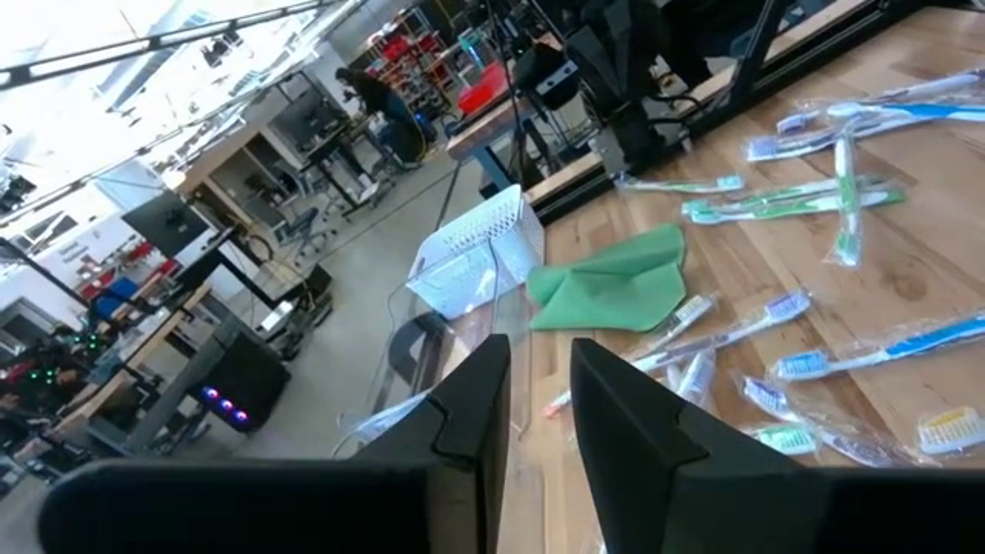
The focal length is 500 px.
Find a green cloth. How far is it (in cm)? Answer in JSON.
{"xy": [617, 291], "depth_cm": 53.9}
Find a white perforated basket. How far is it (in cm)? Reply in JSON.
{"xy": [511, 240], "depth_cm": 66.8}
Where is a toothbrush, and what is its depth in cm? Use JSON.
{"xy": [805, 367], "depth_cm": 35.1}
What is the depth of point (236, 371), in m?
3.472
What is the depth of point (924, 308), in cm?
34.0
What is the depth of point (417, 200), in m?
5.345
